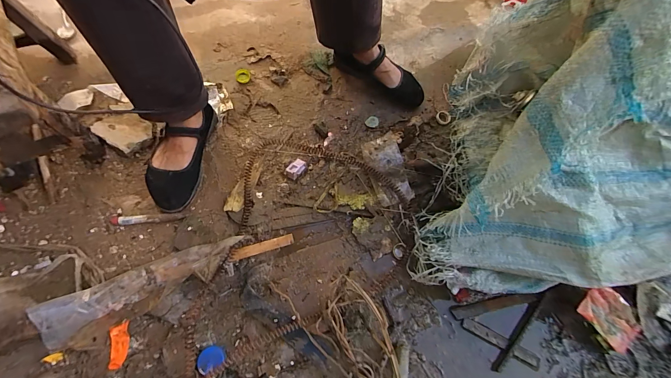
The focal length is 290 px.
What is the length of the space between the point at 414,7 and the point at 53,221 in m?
0.972

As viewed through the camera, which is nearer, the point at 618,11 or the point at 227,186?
the point at 618,11

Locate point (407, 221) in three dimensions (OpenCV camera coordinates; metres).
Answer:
(0.140, 0.063, 0.569)

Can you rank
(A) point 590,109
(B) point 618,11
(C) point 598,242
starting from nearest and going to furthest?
(B) point 618,11, (A) point 590,109, (C) point 598,242

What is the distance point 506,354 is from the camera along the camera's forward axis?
1.637 ft

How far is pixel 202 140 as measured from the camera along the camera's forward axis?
0.558 meters

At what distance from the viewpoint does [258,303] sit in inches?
18.47

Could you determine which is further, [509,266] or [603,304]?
[603,304]

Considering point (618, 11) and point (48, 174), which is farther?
point (48, 174)

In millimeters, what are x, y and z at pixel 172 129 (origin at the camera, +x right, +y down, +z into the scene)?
(-304, -111, 547)

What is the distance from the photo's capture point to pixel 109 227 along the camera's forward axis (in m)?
0.517

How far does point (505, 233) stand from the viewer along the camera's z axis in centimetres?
47.6

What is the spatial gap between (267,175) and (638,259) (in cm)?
66.4

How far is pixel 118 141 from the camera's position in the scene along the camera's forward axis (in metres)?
0.571

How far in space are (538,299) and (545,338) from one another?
6.4 centimetres

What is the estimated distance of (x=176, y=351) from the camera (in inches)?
17.64

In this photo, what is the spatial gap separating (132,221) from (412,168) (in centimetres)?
54.8

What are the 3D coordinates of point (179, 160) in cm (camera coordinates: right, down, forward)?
(-28.7, -5.3, 54.0)

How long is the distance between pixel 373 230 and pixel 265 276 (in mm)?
216

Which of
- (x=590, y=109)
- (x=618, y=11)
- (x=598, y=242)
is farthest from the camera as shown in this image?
(x=598, y=242)

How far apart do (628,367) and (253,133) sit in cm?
81.8

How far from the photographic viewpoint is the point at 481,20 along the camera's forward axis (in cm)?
83.0

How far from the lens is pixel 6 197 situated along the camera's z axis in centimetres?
52.0
